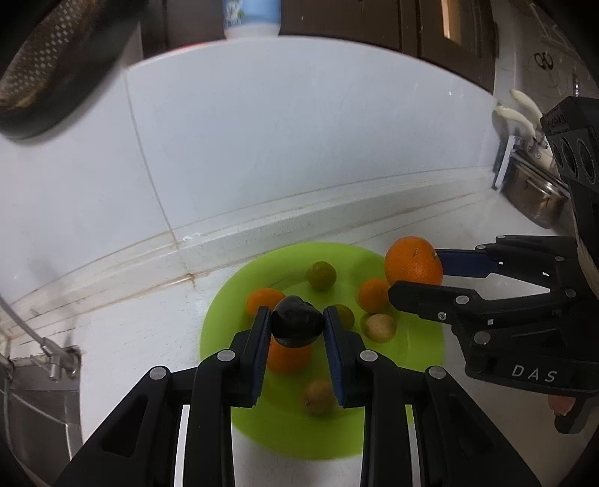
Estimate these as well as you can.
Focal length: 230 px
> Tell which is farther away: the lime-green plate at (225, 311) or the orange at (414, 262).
the lime-green plate
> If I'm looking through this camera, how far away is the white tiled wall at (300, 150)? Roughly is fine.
around 23 centimetres
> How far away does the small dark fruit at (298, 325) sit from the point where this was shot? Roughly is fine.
around 11 centimetres
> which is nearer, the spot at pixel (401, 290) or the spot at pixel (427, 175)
the spot at pixel (401, 290)
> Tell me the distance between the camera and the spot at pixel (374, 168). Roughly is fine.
around 28 centimetres
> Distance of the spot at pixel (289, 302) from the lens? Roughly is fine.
around 11 centimetres
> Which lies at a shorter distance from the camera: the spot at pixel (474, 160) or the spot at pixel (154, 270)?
the spot at pixel (154, 270)
